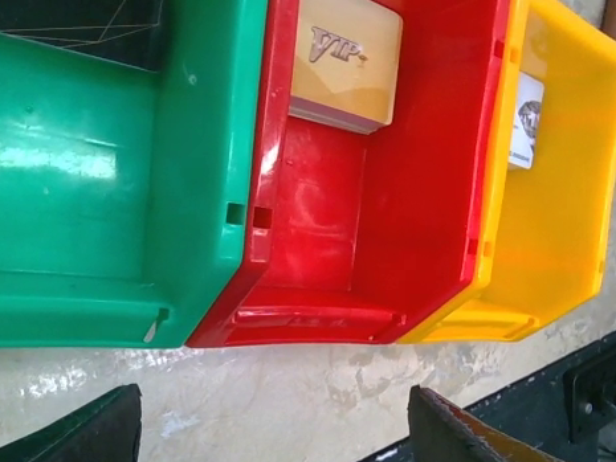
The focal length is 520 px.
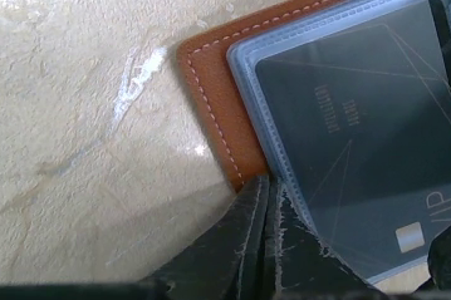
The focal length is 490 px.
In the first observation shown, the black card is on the left.
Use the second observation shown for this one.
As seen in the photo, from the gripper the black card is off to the right.
